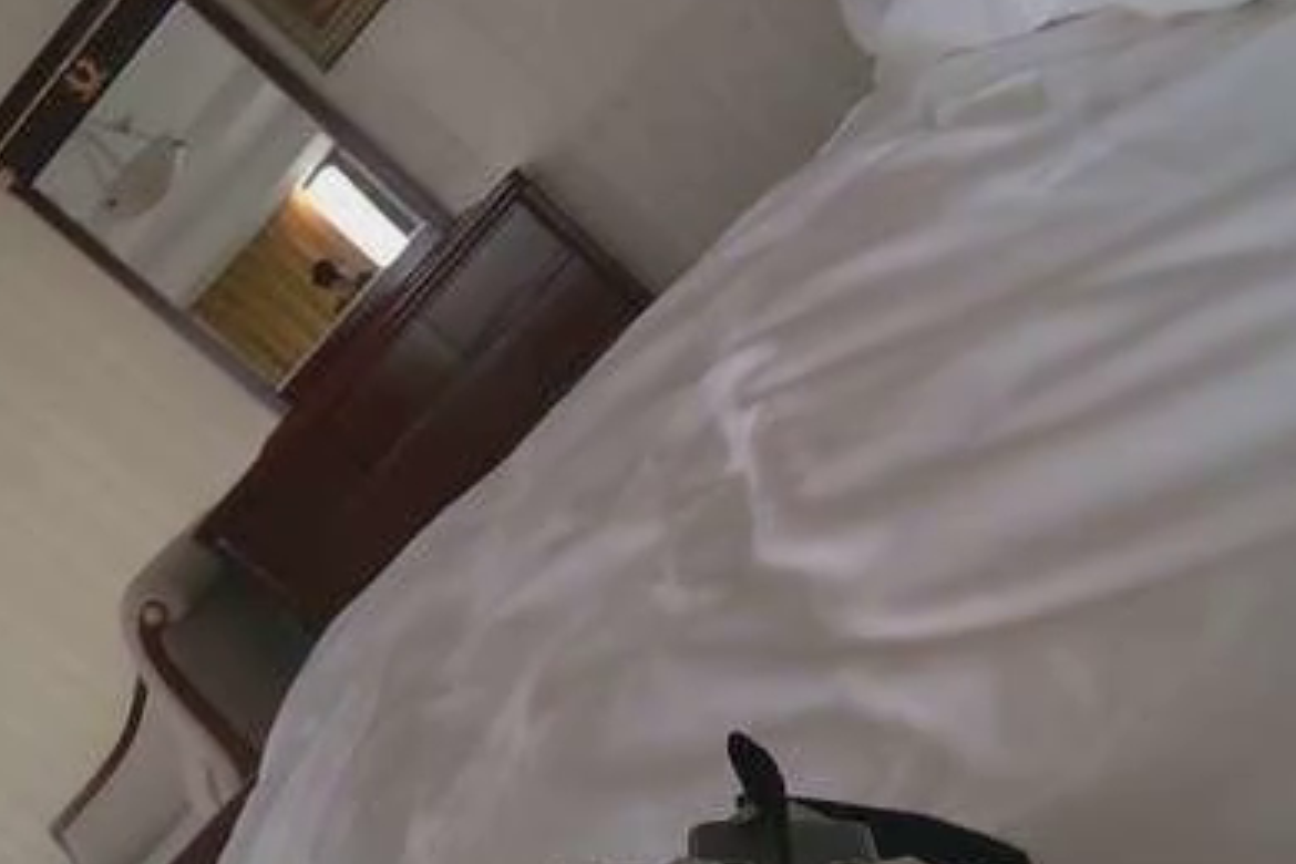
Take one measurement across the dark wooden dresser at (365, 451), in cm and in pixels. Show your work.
Physical size ≈ 113.7 cm
Edges: (251, 572), (576, 230)
Size in pixels = √((576 - 251)² + (572 - 230)²) = 472 px
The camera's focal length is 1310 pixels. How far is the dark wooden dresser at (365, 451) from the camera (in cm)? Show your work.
Depth = focal length × physical size / size in pixels = 1310 × 113.7 / 472 = 315.6 cm
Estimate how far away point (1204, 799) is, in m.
0.291
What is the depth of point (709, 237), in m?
3.397
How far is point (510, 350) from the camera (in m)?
3.040
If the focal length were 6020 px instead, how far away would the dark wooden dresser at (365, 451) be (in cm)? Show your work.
Depth = focal length × physical size / size in pixels = 6020 × 113.7 / 472 = 1450.2 cm
